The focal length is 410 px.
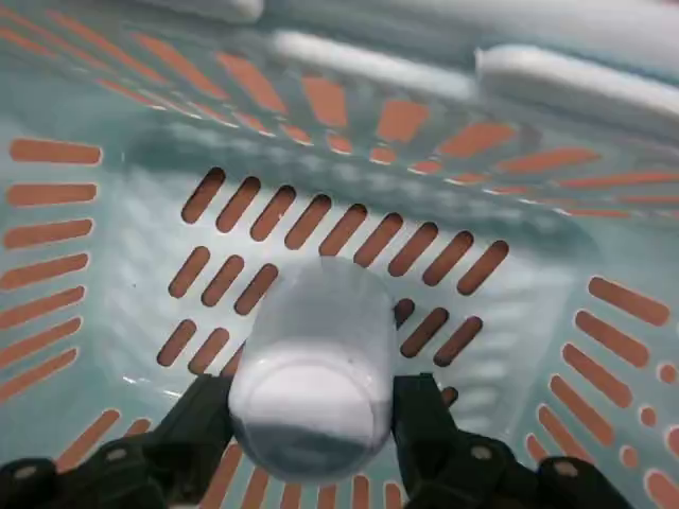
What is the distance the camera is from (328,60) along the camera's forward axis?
6.6cm

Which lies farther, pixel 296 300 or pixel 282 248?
pixel 282 248

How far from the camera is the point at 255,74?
86 millimetres

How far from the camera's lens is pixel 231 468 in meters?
0.200

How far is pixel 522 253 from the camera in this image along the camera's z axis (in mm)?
205

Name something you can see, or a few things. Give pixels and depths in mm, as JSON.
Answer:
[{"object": "blue IKEA cup", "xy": [313, 367], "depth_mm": 114}]

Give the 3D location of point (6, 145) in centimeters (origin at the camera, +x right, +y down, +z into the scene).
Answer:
(-11.9, -4.0, 14.4)

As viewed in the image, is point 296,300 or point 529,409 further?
point 529,409

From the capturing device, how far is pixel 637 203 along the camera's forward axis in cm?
12.1

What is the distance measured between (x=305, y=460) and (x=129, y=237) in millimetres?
155

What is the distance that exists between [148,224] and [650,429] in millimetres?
235

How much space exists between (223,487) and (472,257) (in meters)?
0.163

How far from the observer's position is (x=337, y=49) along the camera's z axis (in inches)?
2.49

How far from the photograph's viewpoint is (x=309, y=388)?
11.6 cm

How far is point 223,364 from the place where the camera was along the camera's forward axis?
0.741 ft

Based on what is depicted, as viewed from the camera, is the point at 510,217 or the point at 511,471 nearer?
the point at 511,471

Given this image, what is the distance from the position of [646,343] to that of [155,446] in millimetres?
169

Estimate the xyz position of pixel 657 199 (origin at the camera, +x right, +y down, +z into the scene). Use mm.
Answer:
(83, -16, 107)
